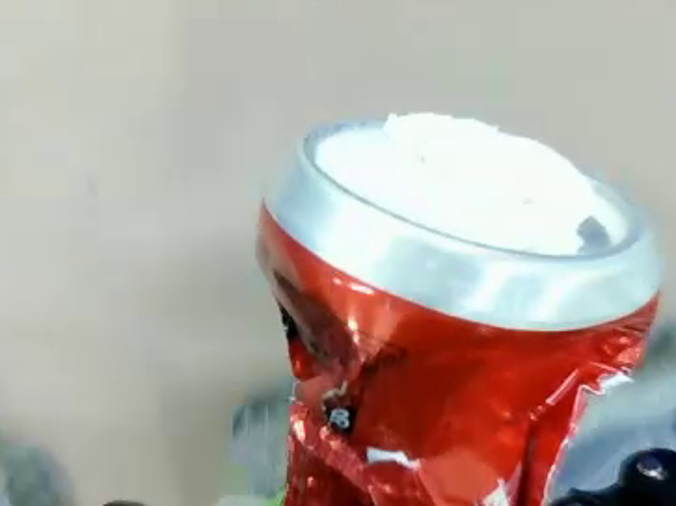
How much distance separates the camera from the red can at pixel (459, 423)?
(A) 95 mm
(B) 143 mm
A
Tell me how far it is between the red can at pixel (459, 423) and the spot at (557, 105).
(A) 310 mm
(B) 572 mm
A
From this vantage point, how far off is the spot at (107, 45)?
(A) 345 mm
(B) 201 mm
A
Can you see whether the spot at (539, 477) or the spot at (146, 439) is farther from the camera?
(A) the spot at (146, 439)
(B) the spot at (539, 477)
A
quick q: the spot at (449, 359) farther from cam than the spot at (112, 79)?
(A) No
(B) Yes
A
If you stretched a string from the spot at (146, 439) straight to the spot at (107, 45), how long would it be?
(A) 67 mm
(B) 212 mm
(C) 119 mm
B
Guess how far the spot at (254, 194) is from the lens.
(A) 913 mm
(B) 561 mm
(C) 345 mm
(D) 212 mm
C
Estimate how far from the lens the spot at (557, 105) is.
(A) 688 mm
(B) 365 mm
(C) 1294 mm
B
